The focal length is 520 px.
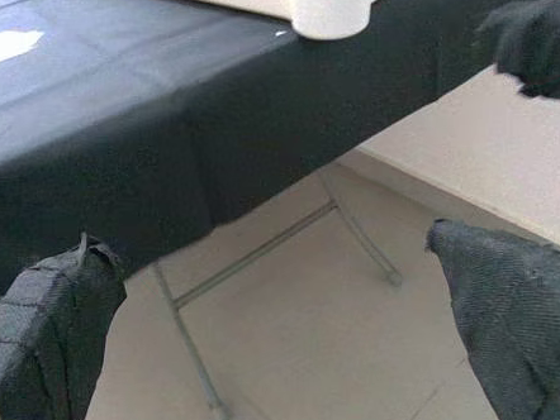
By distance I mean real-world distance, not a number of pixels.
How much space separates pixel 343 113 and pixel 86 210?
0.202 metres

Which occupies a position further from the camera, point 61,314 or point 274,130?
point 274,130

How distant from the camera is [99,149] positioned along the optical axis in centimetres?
27.9

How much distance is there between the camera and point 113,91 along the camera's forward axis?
0.301 meters

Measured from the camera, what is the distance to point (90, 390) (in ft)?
0.283

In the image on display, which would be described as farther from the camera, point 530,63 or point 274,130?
point 274,130

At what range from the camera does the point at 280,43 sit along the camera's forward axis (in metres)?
0.341

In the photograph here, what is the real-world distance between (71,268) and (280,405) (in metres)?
0.844

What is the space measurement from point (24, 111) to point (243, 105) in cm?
13.3

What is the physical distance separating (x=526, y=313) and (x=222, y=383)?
0.865 meters

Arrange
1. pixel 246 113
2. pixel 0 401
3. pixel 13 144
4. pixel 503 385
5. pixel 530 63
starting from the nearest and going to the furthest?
pixel 0 401
pixel 503 385
pixel 530 63
pixel 13 144
pixel 246 113

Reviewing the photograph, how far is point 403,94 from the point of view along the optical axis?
42.4 cm

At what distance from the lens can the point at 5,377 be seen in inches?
2.34

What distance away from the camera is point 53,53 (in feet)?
1.153

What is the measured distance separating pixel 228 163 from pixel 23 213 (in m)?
0.130

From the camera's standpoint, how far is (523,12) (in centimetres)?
20.2

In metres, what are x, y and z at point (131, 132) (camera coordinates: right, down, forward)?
(-0.086, -0.044, 0.288)

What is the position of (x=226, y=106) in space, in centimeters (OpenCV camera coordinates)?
(-3.5, -6.5, 32.1)

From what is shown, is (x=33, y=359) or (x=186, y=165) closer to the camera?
(x=33, y=359)

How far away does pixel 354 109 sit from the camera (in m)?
0.392

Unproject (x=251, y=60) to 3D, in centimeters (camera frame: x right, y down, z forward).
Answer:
(-1.9, -9.7, 32.9)

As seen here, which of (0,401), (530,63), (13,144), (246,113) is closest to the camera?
(0,401)
